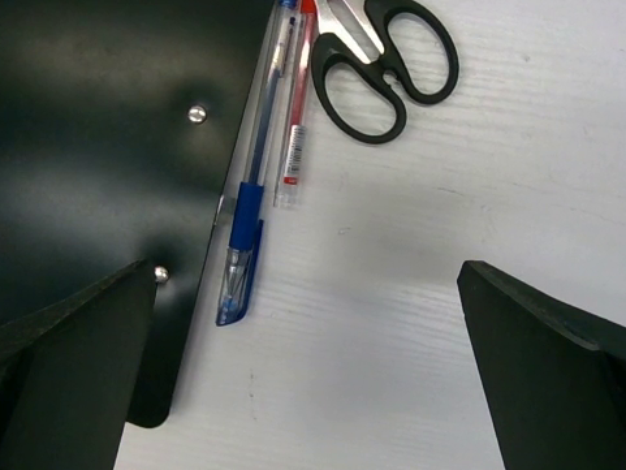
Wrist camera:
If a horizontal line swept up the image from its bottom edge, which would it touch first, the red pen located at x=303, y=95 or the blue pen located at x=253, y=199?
the blue pen
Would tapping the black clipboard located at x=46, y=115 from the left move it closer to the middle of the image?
yes
